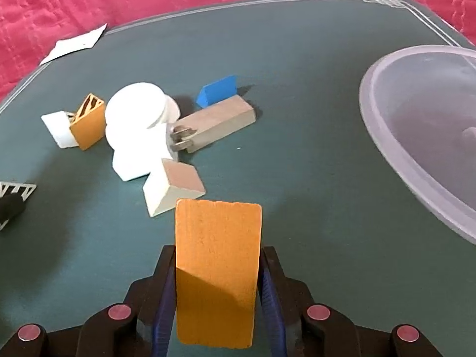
Input: Set the gripper width for the orange block at column 217, row 236: how wide is it? In centimetres, please.
Output: 2.8cm
Input: Which object, the orange block at column 217, row 236 or the white block at column 170, row 182, has more distance to the camera?
Output: the white block
